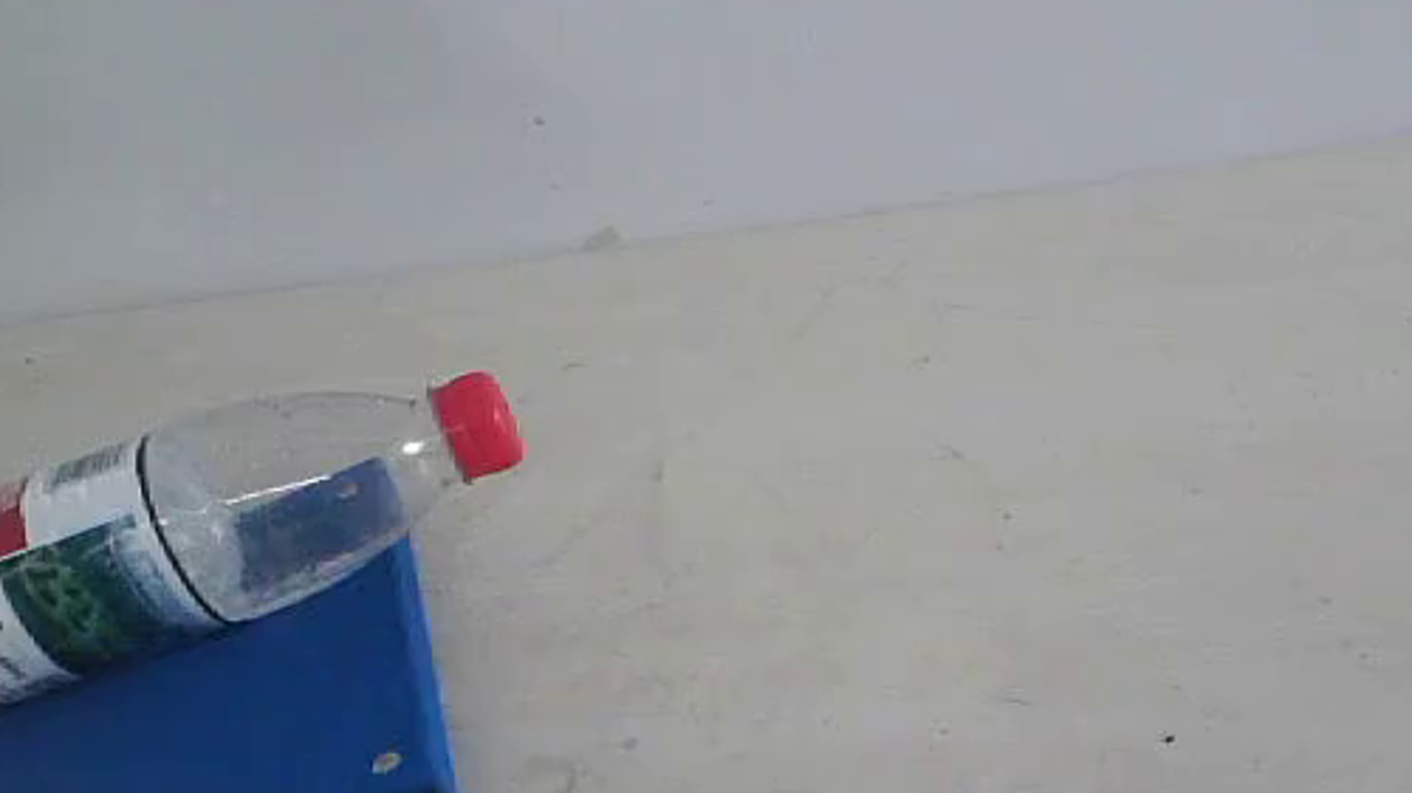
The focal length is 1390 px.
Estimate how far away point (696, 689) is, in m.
0.411
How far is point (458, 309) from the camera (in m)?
0.678
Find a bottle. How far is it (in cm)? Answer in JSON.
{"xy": [204, 526], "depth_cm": 41.1}
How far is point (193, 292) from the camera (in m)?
0.750
